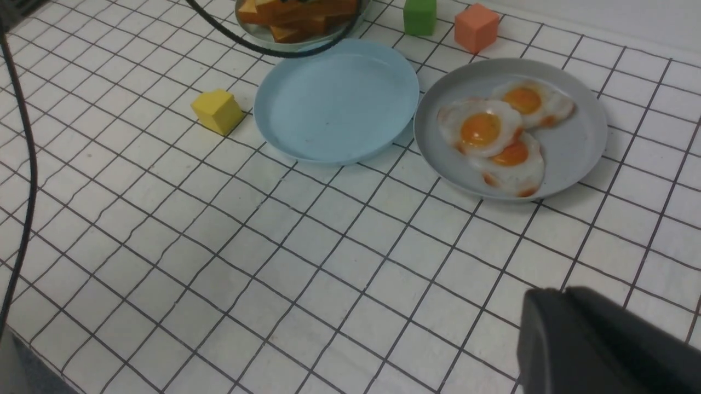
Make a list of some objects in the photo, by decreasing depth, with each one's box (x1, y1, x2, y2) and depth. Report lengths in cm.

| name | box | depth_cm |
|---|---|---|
| orange block | [270, 26, 314, 43] | 61.8 |
| light blue plate | [254, 39, 419, 165] | 56.5 |
| orange block | [455, 4, 499, 54] | 55.9 |
| yellow block | [191, 89, 245, 136] | 54.4 |
| fried egg | [492, 80, 575, 129] | 51.7 |
| fried egg | [437, 99, 523, 157] | 50.1 |
| gray bread plate | [414, 59, 608, 201] | 49.2 |
| fried egg | [468, 133, 544, 197] | 47.9 |

